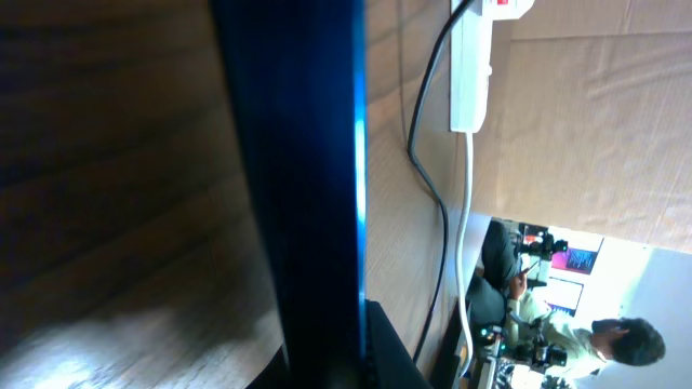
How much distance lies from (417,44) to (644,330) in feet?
6.944

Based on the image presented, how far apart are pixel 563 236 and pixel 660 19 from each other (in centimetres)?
182.7

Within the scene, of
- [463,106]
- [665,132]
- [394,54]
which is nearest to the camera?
[394,54]

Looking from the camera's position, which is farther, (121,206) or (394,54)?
(394,54)

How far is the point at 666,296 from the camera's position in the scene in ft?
8.485

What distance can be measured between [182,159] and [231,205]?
0.076 feet

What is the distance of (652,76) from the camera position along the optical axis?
58.1 centimetres

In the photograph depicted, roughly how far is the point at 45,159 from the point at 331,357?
0.219ft

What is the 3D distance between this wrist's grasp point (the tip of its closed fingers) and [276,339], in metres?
0.062

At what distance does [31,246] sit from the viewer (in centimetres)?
6.7

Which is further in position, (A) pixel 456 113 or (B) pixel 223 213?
(A) pixel 456 113

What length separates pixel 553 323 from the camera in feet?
5.676

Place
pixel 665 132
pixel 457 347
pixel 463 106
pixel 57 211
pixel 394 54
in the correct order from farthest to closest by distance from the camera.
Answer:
pixel 665 132 > pixel 457 347 > pixel 463 106 > pixel 394 54 > pixel 57 211

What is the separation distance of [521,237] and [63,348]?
2461 millimetres

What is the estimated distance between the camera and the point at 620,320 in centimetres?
178.2

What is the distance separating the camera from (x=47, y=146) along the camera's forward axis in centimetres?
6.7

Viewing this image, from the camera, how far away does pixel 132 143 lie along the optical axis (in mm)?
81

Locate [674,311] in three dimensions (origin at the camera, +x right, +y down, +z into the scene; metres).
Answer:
(2.394, 0.859, 2.561)

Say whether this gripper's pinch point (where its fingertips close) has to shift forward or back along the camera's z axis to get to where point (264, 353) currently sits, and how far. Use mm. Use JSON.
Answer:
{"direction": "forward", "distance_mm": 42}

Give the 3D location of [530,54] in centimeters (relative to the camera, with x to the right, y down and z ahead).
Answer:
(34.4, -26.6, 65.9)

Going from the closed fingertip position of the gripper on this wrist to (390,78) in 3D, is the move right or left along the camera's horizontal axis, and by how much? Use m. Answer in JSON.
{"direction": "right", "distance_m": 0.026}

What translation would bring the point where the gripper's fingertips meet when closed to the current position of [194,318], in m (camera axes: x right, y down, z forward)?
(-0.045, 0.003, 0.009)

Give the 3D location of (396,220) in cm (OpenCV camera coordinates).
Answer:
(3.4, 1.8, 24.8)

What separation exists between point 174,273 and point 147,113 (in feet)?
0.141

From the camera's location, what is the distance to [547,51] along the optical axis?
0.643m

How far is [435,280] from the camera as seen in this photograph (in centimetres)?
39.7

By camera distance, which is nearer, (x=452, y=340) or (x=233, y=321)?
(x=233, y=321)
